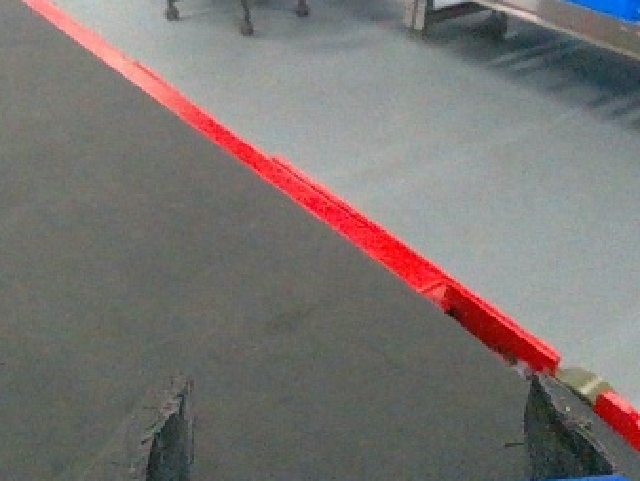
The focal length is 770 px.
In the depth comparison of the spot at pixel (458, 428) and the spot at pixel (139, 434), the closer one is the spot at pixel (139, 434).
From where the picture was taken, the spot at pixel (57, 362) is about 47.9 cm away.
Of the two, the spot at pixel (209, 286) and the spot at pixel (27, 480), the farther is the spot at pixel (209, 286).
In camera coordinates, the spot at pixel (0, 343) has a depth of 48.8 cm.
Relative to the camera, the spot at pixel (244, 261) sits at a depth of 58.7 cm.
Going straight from the spot at pixel (139, 434) to the spot at pixel (244, 261) covers 50.6 cm.
